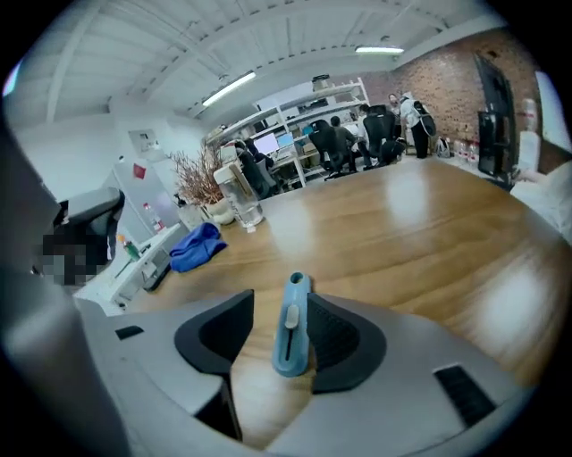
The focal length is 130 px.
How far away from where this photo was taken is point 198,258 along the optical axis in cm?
28.0

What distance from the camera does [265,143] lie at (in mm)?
2364

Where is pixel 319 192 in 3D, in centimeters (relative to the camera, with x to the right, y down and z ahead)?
(10.2, -10.1, 37.1)

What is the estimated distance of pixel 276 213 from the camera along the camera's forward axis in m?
0.357

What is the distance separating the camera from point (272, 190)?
1792 mm

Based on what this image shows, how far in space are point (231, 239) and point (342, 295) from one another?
28.3cm

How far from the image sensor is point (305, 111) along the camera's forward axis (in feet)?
8.250

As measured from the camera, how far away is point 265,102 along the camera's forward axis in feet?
8.704

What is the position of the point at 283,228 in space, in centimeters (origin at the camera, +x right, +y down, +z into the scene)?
(0.0, 0.3, 27.9)

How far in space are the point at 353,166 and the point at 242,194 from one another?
2.540 m

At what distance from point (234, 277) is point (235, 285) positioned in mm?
19

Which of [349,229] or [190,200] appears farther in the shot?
[190,200]

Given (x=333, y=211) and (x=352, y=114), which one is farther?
(x=352, y=114)

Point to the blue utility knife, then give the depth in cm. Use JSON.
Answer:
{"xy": [292, 331], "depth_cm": 10.9}

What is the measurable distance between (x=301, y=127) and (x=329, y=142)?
1.199m

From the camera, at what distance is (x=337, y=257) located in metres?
0.168

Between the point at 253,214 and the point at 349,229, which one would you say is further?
the point at 253,214

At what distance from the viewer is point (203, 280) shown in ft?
0.744
